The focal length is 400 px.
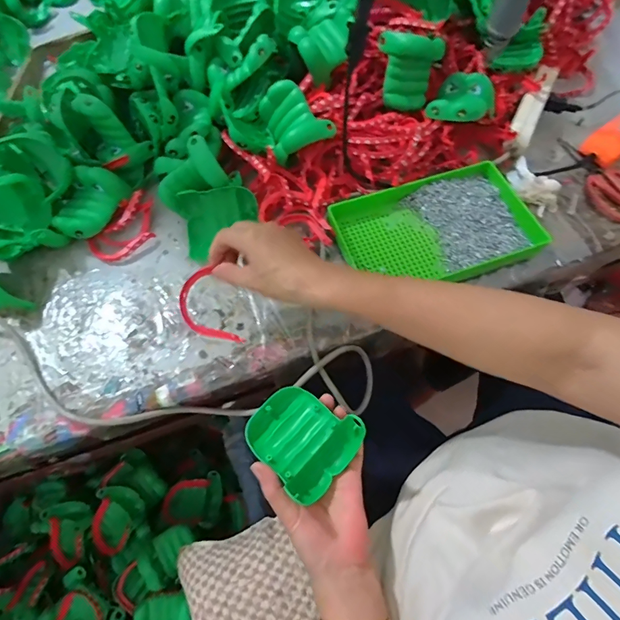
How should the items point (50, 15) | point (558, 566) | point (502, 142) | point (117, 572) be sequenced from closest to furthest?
1. point (558, 566)
2. point (502, 142)
3. point (117, 572)
4. point (50, 15)

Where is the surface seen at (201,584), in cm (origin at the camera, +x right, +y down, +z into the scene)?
(-13.9, 35.0, 52.7)

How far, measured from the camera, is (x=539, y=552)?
0.260m

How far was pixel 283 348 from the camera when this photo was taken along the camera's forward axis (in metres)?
0.483

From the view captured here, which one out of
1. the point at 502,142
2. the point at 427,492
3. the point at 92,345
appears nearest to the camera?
the point at 427,492

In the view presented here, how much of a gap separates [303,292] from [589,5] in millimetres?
907

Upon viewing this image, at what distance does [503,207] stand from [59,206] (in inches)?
24.02

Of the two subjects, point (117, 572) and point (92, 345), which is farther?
point (117, 572)

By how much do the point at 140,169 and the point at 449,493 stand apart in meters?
0.551

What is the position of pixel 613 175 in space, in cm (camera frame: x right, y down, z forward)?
(44.1, -19.7, 58.3)

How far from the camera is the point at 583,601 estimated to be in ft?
0.743

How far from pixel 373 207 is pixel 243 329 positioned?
244mm

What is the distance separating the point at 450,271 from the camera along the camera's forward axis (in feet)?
1.643

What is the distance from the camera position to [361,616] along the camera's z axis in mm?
352

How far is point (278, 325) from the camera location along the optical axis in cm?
49.7

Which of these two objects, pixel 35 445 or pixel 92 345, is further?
pixel 92 345

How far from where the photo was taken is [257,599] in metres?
0.510

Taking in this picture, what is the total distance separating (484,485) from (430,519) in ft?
0.201

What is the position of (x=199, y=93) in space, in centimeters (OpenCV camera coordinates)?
(-15.6, -30.7, 55.6)

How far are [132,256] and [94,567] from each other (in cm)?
53.9

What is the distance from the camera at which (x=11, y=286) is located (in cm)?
51.8

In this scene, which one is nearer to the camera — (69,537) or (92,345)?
(92,345)

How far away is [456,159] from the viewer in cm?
57.9
